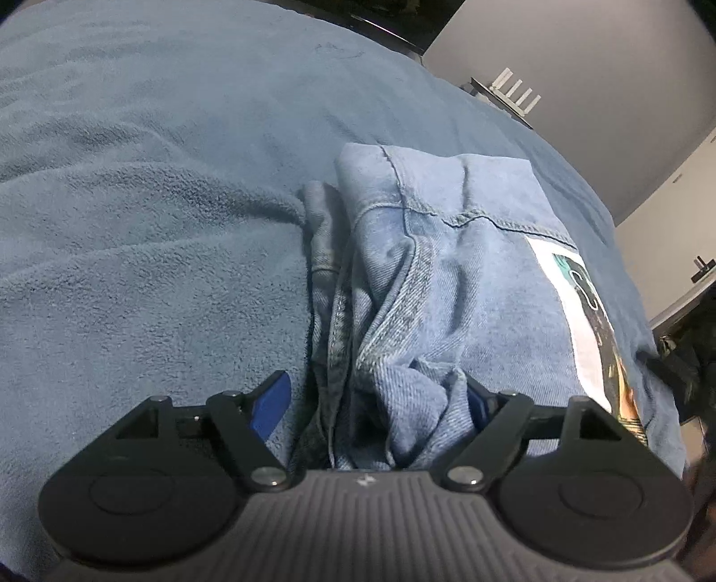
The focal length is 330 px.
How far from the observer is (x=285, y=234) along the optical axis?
233 millimetres

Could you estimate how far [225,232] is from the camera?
7.95 inches

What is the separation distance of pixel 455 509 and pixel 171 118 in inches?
12.48

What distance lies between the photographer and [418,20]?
3.790ft

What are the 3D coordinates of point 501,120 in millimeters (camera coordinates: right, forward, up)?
(397, 802, 514)

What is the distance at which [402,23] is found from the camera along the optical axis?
1.169 metres

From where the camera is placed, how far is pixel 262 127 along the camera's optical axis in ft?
0.916

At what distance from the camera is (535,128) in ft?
5.576

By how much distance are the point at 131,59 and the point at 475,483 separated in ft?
1.418

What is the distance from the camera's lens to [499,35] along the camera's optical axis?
126.6 centimetres

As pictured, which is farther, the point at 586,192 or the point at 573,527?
the point at 586,192

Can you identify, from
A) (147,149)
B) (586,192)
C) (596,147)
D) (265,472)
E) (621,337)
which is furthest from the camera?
(596,147)

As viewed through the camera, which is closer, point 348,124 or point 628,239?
point 348,124

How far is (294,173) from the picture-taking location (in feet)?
0.898

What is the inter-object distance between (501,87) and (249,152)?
1900 mm

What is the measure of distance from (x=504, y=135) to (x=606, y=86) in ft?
5.512

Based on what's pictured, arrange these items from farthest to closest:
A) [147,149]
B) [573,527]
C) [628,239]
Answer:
[628,239]
[147,149]
[573,527]

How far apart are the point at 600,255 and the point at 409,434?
2.562 feet

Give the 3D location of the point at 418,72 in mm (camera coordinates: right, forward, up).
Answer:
(127, 636, 525)

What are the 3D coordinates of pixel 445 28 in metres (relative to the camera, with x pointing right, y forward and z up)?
(0.431, 1.275, 1.413)

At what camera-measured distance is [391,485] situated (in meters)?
0.061

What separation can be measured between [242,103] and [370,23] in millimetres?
1425

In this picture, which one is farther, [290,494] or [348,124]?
[348,124]
